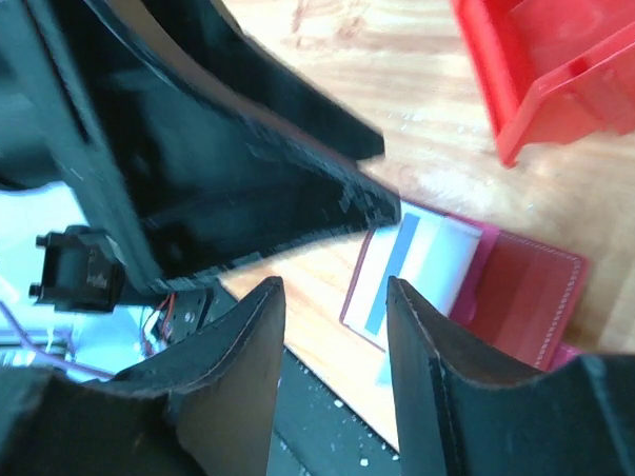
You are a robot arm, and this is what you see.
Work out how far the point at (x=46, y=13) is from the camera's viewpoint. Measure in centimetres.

Estimated at 10.2 cm.

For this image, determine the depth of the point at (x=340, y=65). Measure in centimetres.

Its depth is about 39.2 cm.

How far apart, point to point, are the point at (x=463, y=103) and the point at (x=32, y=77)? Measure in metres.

I get 0.250 m.

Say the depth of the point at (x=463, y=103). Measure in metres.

Maybe 0.295 m.

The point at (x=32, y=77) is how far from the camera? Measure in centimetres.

Maybe 12.1 cm.

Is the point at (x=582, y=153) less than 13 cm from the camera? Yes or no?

No.

